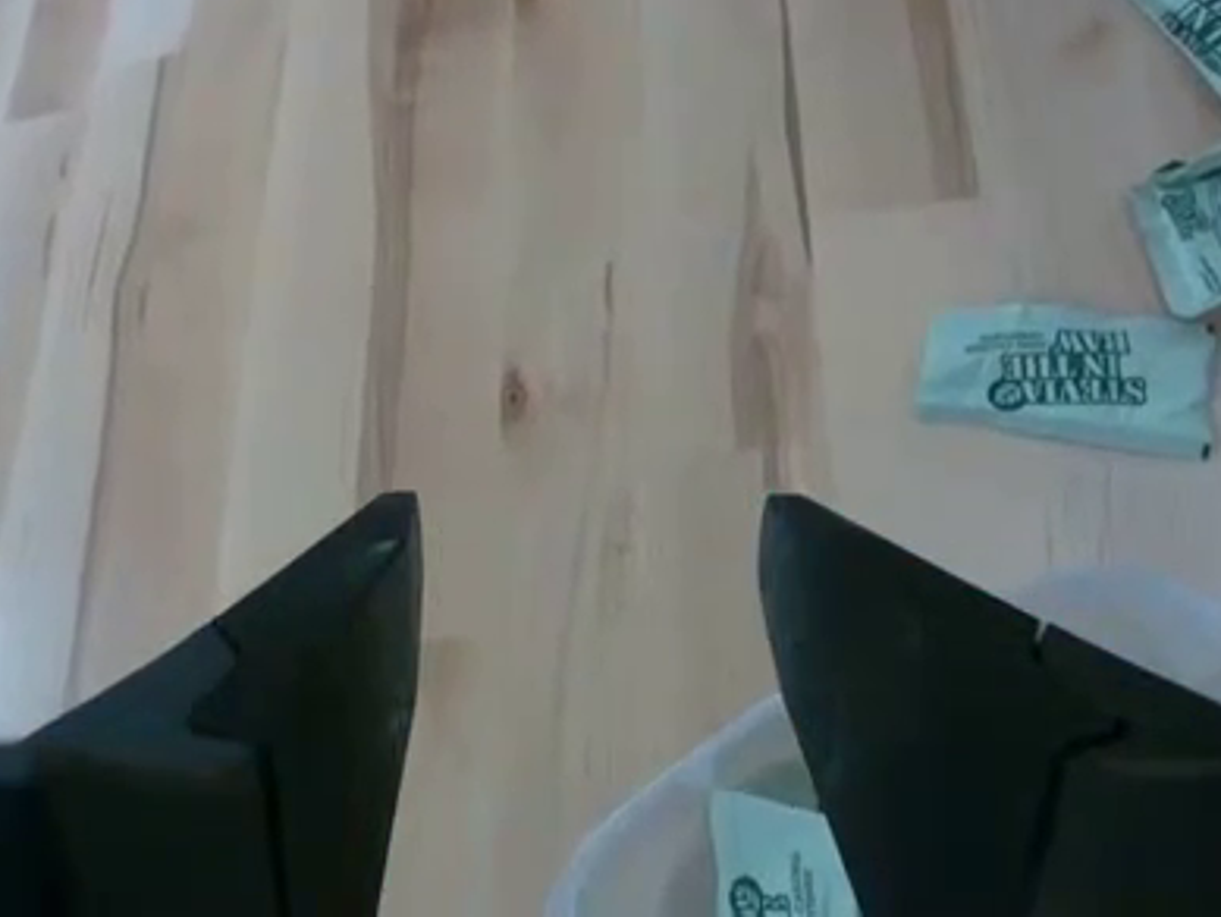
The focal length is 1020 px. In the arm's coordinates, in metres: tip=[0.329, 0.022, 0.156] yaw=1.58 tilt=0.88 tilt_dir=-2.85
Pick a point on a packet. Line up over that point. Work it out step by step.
Packet: at (773, 862)
Spot straight below the gripper: (757, 728)
Gap right in the image ≈ 0.003 m
Gap up in the image ≈ -0.029 m
Image right, in the arm's axes = (cos(yaw), sin(yaw)) = (cos(1.58), sin(1.58)) = (-0.009, 1.000)
Image up, in the arm's axes = (-sin(yaw), cos(yaw)) = (-1.000, -0.009)
Move = gap right × image right + gap up × image up = 0.003 × (-0.009, 1.000) + (-0.029) × (-1.000, -0.009) = (0.029, 0.003) m
Goal = tip + move = (0.329, 0.022) + (0.029, 0.003) = (0.358, 0.025) m
Distance to move = √(0.029² + 0.003²) = 0.029 m
Lined up before moving (within 0.02 m)? 0.029 ≥ 0.02, so no
